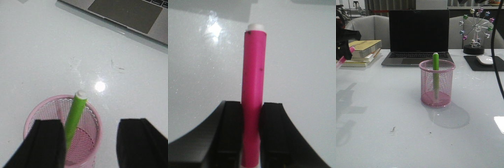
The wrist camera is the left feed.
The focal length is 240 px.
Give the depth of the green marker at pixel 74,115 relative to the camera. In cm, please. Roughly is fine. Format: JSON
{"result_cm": 29}
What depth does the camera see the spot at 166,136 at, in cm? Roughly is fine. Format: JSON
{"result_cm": 38}
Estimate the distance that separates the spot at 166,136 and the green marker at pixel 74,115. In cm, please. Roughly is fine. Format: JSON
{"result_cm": 17}
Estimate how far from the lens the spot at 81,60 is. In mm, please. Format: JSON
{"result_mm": 452}
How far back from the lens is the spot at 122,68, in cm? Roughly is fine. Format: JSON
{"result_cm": 44}
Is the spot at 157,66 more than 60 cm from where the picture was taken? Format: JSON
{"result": false}
